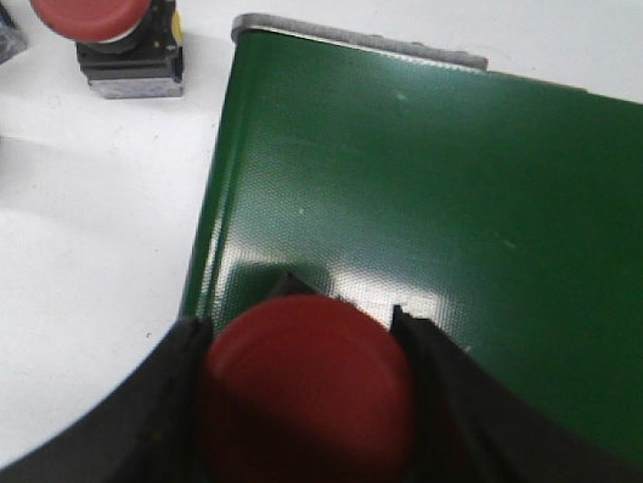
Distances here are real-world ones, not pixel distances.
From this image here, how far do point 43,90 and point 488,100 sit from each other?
0.596 ft

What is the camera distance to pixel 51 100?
0.248 m

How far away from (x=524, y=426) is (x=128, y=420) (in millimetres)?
53

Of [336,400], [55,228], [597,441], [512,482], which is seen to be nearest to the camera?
[512,482]

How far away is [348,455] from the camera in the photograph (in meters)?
0.102

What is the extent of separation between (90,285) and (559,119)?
0.186 meters

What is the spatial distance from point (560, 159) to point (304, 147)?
0.261 feet

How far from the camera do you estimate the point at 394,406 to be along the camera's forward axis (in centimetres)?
10.4

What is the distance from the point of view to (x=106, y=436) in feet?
0.250

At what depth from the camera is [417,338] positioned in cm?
11.3

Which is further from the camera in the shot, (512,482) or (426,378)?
(426,378)

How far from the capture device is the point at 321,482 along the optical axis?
0.333ft

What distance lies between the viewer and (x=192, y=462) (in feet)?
0.349

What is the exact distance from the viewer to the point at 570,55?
265 millimetres

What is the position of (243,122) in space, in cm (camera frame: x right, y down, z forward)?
(-2.4, -3.7, 18.4)

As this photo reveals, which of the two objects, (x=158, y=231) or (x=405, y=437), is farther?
(x=158, y=231)

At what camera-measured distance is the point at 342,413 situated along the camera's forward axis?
10.3cm

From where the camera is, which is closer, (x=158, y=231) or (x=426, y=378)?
(x=426, y=378)

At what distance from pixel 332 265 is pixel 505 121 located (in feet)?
0.231

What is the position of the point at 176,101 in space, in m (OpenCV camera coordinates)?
(-0.062, -0.060, 0.252)

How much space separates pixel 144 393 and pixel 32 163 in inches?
7.57

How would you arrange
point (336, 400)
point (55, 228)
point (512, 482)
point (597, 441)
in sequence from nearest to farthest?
point (512, 482), point (336, 400), point (597, 441), point (55, 228)

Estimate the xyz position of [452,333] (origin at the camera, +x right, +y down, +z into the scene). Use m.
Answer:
(0.040, 0.028, 0.183)
